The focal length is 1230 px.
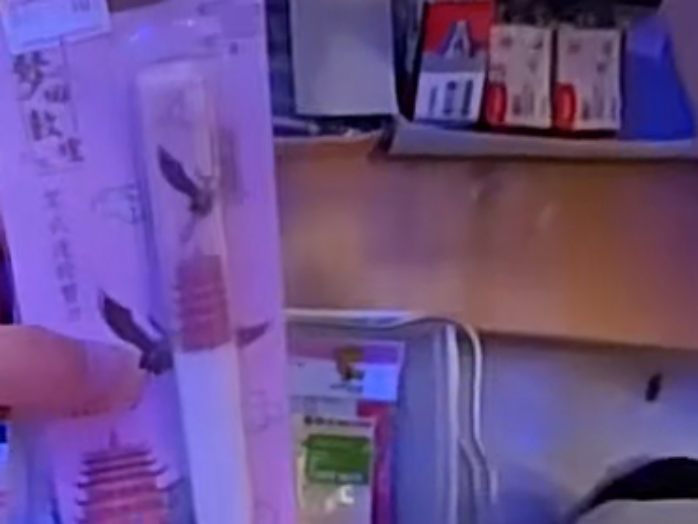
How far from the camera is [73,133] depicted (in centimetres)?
25.8

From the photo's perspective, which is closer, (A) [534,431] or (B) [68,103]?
(B) [68,103]

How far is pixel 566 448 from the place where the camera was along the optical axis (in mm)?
757

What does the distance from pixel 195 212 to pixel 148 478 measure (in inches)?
3.13

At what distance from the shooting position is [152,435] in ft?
0.975

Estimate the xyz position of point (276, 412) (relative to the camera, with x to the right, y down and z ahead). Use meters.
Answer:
(-0.018, 0.037, 0.301)

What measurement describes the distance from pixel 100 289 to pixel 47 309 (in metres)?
0.013

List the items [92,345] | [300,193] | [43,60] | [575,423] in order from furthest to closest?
1. [575,423]
2. [300,193]
3. [92,345]
4. [43,60]

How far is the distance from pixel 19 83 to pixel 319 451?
1.289 feet

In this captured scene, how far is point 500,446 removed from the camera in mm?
766

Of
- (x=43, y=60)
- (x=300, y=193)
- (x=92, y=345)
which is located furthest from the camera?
(x=300, y=193)

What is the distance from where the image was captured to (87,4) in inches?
9.66

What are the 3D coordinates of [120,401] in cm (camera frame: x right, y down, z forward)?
(-5.5, 3.3, 28.8)

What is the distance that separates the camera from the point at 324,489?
613mm

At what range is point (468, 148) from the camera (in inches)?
24.72

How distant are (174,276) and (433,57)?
369 mm

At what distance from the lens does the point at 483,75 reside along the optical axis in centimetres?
61.9

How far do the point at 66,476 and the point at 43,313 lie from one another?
1.89 inches

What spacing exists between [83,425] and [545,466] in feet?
1.668

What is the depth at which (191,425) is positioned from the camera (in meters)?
0.288

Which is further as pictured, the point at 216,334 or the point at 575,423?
the point at 575,423

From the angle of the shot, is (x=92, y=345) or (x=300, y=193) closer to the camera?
(x=92, y=345)

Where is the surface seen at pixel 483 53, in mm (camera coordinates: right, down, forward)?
(61, -98, 617)
